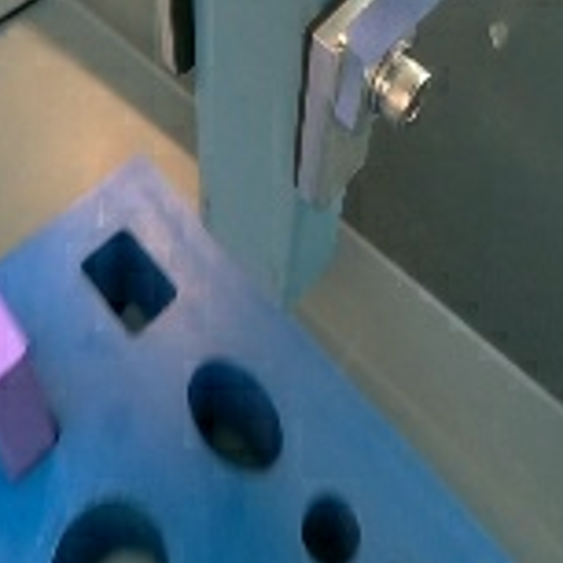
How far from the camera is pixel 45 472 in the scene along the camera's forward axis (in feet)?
0.728

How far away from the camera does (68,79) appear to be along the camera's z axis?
0.398m

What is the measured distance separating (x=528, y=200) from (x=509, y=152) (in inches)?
0.81

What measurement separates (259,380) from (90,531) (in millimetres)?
82

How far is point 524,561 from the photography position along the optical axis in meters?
0.283

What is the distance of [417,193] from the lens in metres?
0.329

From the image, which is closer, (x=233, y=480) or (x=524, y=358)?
(x=233, y=480)

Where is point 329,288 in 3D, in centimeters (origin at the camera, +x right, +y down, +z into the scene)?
(2.7, 0.3, 34.0)

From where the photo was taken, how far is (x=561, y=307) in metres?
0.306

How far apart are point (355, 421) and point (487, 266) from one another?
0.119 metres

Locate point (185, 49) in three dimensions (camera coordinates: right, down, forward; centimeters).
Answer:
(-2.5, -4.6, 14.8)

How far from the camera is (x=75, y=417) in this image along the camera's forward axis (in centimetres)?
23.4

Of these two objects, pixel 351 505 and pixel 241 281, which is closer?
pixel 351 505

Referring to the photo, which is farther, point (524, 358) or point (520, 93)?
point (524, 358)

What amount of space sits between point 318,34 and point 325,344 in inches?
8.67

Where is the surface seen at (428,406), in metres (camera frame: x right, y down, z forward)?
(0.076, 0.048, 0.313)

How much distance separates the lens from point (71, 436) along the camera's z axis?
23.0cm

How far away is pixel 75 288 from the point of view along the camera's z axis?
261 millimetres

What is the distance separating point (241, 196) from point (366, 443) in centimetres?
11.3

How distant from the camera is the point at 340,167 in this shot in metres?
0.140

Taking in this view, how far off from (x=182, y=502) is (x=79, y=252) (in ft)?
0.346

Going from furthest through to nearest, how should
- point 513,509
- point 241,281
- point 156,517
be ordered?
point 513,509
point 241,281
point 156,517

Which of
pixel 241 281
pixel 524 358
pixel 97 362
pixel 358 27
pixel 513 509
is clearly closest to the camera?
pixel 358 27
